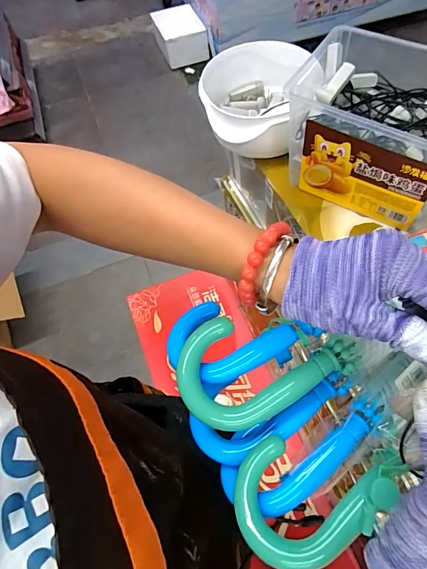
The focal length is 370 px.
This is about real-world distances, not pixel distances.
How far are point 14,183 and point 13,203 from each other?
1.4cm

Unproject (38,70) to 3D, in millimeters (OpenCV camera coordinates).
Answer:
(-1032, -1292, 2402)

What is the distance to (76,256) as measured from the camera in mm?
1624

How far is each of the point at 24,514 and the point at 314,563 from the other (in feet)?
0.573

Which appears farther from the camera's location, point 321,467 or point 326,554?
point 321,467

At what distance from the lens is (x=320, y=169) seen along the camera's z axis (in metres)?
0.394

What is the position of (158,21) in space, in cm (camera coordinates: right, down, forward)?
(-30.4, -153.5, 223.0)

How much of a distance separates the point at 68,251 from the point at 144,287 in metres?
0.357

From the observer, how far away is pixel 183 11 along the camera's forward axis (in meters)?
2.174

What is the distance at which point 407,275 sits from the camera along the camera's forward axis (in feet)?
0.638

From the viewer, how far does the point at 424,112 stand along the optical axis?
0.366 meters

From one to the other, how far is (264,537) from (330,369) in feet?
0.409

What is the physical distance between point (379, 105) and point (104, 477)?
0.411 m

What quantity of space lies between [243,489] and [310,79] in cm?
40.6

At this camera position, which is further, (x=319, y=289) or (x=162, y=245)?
(x=162, y=245)

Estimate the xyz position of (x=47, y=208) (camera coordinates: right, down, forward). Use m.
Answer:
(-0.124, -0.058, 0.303)

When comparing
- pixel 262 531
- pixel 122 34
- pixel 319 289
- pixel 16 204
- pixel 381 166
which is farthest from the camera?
pixel 122 34

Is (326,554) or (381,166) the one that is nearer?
(326,554)

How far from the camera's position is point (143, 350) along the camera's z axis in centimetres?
145.5

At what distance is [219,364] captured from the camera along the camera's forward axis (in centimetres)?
31.0

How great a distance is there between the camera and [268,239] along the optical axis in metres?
0.239

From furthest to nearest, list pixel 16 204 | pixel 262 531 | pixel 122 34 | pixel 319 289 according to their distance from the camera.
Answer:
pixel 122 34
pixel 16 204
pixel 262 531
pixel 319 289

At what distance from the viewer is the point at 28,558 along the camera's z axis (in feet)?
0.573
